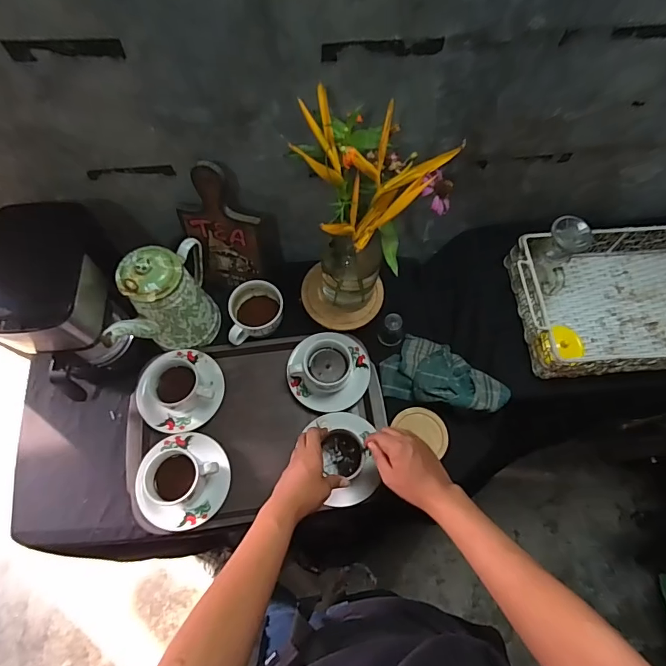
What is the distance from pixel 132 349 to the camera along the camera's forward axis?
746 mm

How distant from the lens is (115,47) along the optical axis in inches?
17.58

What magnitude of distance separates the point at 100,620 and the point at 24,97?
4.205 feet

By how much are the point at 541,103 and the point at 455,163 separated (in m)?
0.14

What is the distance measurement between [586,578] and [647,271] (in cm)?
94.0

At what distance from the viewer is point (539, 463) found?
1346mm

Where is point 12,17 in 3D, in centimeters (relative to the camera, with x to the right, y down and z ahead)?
(-31.0, -30.5, 41.0)

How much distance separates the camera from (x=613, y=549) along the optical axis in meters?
1.25

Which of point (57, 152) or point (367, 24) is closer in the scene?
point (367, 24)

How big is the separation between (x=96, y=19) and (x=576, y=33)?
52.4 centimetres

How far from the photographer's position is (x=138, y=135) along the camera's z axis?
551mm

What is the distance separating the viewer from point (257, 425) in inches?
28.50

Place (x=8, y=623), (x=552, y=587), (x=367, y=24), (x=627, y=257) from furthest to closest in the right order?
(x=8, y=623) > (x=627, y=257) > (x=367, y=24) > (x=552, y=587)

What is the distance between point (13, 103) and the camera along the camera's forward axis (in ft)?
1.60

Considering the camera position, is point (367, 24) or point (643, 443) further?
point (643, 443)

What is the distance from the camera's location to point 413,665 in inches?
13.05

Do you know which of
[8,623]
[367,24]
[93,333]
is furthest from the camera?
[8,623]

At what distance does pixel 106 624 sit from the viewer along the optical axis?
3.777 feet

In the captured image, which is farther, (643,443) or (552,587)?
(643,443)

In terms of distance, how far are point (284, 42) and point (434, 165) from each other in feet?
0.71

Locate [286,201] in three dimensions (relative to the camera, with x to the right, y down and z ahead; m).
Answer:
(-0.081, -0.227, 0.731)

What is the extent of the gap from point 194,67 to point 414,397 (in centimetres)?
57.4

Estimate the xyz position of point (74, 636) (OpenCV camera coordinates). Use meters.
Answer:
(-0.696, 0.819, 1.139)
